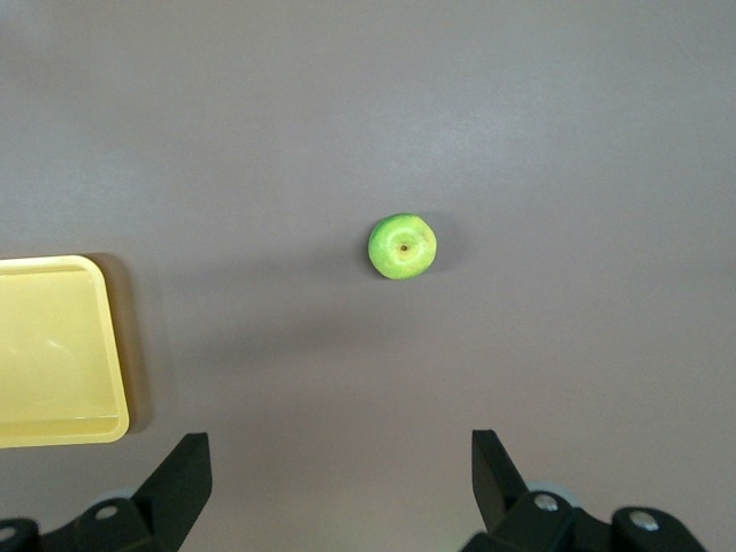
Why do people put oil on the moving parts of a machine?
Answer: Oil reduces friction, so the parts move smoothly and wear out more slowly.
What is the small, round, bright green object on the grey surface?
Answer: It looks like a green apple.
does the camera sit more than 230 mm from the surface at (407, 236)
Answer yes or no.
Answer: yes
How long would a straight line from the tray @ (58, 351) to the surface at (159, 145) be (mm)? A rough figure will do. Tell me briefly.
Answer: Somewhere around 323 mm.
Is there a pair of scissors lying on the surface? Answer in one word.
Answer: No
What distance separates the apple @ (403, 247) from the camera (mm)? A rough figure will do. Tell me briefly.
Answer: I'd say 520 mm.
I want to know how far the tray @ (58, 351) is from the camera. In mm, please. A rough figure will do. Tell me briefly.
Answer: Depth: 616 mm.
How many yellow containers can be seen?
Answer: Just one
